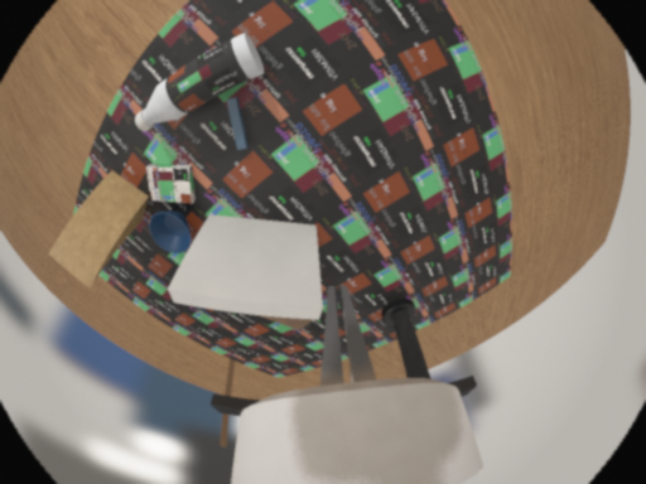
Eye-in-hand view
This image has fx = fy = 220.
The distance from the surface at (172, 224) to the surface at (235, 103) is 9 inches.
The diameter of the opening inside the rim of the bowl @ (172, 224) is 3 inches.
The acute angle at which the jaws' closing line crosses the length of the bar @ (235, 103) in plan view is 85 degrees.
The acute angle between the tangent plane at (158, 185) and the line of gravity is 90 degrees.
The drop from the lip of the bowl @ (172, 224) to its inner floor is 1 inch.
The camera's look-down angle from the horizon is 52 degrees.
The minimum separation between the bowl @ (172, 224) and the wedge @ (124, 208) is 1 inch.
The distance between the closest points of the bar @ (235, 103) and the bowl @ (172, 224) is 6 inches.
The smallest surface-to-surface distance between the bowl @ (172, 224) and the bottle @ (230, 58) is 5 inches.
